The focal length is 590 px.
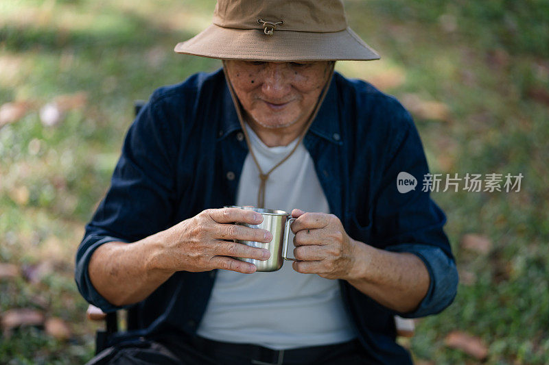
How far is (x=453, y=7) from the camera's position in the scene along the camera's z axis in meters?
7.00

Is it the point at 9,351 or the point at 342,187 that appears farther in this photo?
the point at 9,351

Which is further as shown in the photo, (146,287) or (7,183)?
(7,183)

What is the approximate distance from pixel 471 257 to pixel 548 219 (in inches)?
28.4

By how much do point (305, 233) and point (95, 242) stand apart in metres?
0.89

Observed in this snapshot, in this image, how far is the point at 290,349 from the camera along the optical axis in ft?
7.89

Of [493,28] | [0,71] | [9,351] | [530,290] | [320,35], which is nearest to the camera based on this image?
[320,35]

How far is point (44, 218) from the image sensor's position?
414 centimetres

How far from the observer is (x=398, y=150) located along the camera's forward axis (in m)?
2.38

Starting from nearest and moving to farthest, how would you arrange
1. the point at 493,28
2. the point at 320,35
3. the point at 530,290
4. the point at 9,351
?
1. the point at 320,35
2. the point at 9,351
3. the point at 530,290
4. the point at 493,28

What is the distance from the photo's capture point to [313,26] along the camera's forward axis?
2064mm

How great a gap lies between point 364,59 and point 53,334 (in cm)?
240

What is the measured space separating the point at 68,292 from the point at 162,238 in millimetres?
1968

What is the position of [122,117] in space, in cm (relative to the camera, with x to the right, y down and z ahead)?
(-135, -58, 520)

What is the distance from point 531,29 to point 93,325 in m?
5.69

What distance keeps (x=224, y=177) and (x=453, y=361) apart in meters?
1.99

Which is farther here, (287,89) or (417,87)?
(417,87)

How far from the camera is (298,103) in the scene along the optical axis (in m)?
2.21

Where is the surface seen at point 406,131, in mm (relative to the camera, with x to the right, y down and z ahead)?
(539, -210, 2389)

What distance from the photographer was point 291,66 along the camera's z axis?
2.12 m

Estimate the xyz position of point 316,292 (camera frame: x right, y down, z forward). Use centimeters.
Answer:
(17, 46, 244)

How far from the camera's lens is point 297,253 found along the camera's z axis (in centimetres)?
189

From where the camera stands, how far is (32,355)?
10.3 ft
